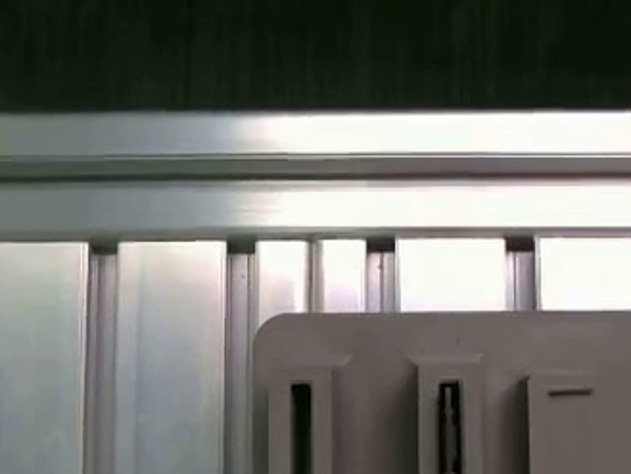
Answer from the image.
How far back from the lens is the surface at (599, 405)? 19.4 cm
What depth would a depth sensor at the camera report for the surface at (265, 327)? 20.8 cm
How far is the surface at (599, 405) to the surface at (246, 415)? 9.7 cm
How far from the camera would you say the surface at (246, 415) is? 21.1 cm
